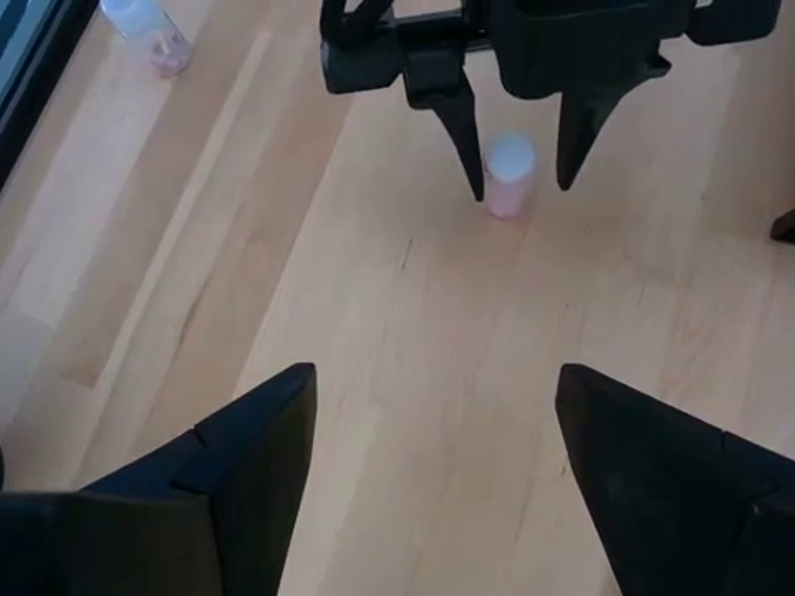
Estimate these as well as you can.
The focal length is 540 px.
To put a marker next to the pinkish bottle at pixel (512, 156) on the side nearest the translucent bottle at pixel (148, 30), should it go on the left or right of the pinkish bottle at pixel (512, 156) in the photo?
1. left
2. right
1.
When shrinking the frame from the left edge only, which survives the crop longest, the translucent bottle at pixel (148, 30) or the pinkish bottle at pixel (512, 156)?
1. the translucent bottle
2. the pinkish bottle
2.
